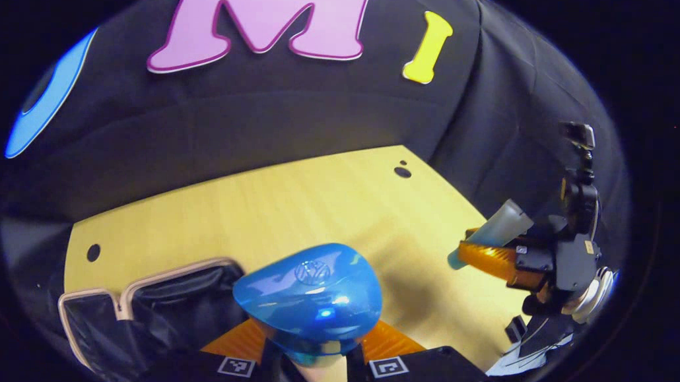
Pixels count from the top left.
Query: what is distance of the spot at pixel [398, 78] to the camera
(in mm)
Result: ~445 millimeters
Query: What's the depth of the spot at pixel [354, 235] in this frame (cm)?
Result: ~41.9 centimeters
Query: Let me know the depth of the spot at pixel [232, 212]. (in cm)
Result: ~39.6 centimeters
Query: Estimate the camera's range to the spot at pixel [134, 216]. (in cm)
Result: ~30.9 centimeters
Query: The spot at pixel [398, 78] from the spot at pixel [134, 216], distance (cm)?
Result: ~73.5 centimeters
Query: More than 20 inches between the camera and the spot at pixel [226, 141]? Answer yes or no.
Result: no
